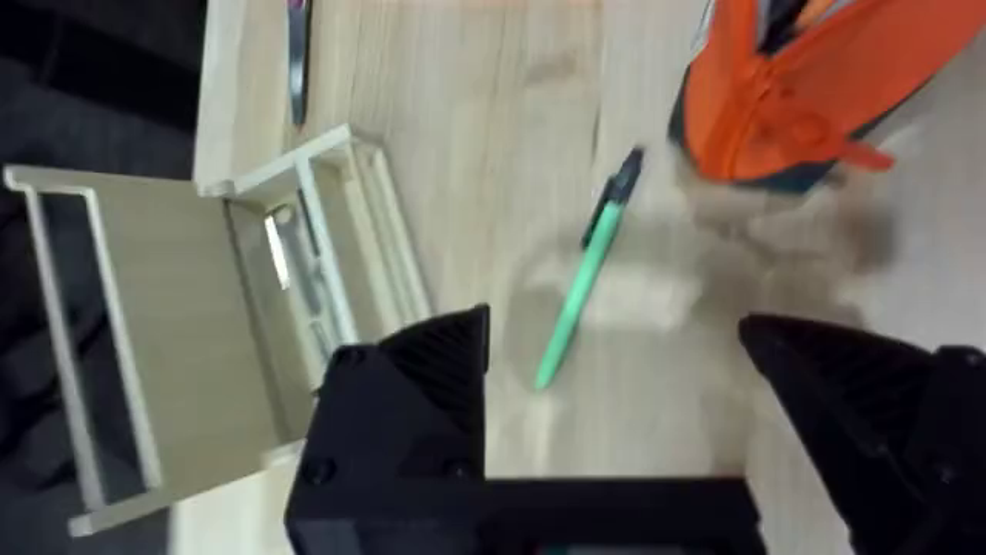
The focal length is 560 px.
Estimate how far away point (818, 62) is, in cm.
21.2
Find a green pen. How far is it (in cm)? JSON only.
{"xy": [584, 273], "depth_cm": 31.6}
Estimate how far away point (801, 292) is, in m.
0.282
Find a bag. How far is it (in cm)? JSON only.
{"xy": [786, 85], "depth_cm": 21.5}
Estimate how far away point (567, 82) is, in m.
0.333
